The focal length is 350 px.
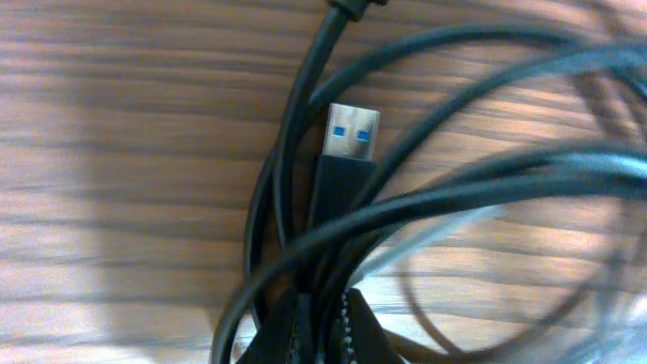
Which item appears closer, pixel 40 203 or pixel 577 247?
pixel 40 203

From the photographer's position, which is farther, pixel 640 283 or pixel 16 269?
pixel 640 283

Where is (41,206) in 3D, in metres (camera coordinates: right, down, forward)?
(-0.070, 0.006, 0.084)

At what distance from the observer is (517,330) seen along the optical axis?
0.380 ft

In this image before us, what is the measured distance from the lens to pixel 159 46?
0.082 m

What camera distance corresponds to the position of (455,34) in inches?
3.61

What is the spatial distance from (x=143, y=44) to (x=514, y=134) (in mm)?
101

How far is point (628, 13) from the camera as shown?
0.100 metres

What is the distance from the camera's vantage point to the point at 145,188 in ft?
0.287

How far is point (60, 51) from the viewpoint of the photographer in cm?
7.9

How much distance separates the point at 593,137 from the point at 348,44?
0.081m

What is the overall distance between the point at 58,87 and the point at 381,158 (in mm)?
80

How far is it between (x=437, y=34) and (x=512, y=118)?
0.108 feet

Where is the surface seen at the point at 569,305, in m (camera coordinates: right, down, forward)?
(0.084, 0.042, 0.117)

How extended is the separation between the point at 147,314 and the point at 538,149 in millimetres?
121

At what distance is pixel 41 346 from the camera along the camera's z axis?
91 millimetres

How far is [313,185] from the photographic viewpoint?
9.2cm

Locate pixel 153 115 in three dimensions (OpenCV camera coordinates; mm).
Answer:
(-42, -16, 85)

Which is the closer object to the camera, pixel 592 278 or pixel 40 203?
pixel 40 203

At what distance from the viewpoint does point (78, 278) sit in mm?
89
